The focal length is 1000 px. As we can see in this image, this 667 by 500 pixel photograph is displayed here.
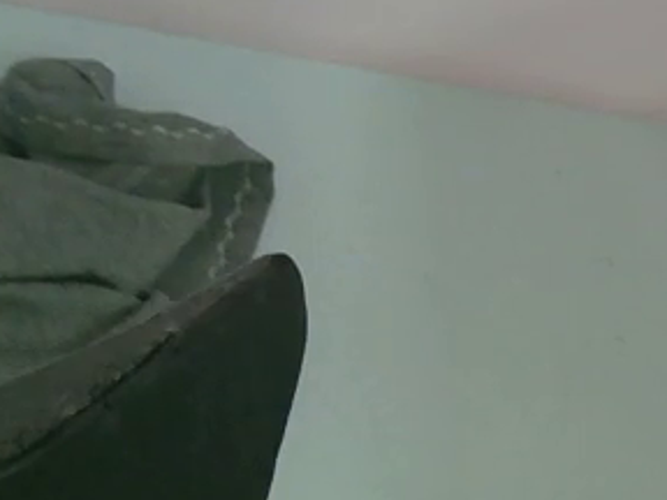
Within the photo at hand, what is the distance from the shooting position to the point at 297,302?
0.165 metres

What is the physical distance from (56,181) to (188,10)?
8.98 inches

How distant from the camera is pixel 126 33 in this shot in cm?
78.6

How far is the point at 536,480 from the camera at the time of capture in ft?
1.992

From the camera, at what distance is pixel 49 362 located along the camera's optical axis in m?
0.567

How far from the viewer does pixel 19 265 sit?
1.906 feet

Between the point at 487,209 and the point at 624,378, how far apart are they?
0.164 meters

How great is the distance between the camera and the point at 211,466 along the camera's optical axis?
128 millimetres

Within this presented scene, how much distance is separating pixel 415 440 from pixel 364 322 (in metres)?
0.086

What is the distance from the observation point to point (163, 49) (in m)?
0.780

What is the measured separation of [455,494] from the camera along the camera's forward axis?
59.3 cm

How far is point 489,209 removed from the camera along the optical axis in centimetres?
74.2

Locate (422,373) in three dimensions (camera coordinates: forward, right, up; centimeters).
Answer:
(64.1, 5.8, -7.7)

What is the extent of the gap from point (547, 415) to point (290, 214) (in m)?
0.219

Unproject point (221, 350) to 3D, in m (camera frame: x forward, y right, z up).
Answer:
(0.129, -0.013, -0.012)

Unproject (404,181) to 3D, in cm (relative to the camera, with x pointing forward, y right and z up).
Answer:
(74.3, 5.3, 5.0)

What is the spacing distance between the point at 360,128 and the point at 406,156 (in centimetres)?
4.2

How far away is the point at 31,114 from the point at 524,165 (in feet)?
1.145

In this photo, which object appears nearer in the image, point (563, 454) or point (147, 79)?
point (563, 454)
